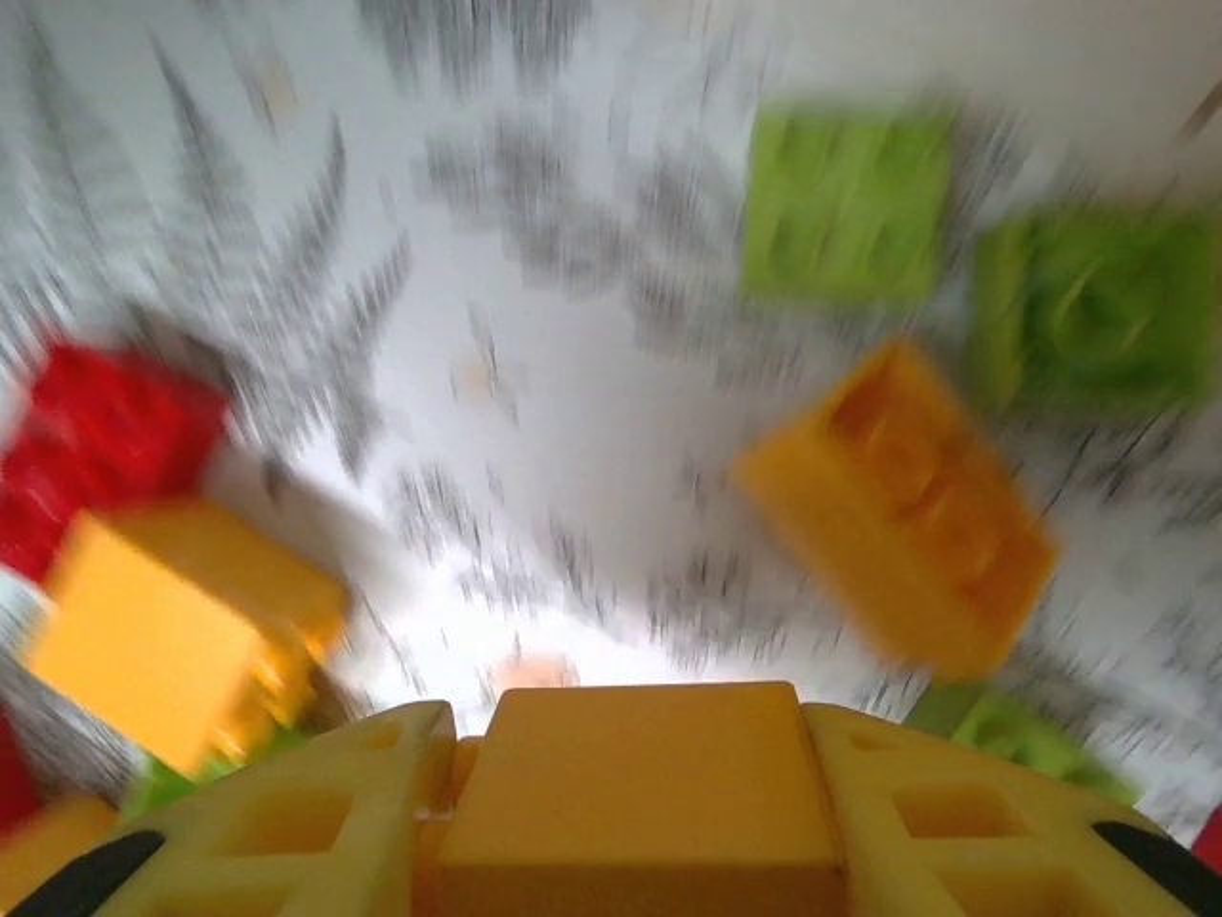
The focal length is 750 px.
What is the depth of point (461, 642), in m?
0.157
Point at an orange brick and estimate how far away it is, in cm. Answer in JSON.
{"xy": [642, 803], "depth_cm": 6.6}
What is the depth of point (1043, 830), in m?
0.061
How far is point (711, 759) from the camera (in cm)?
7.2
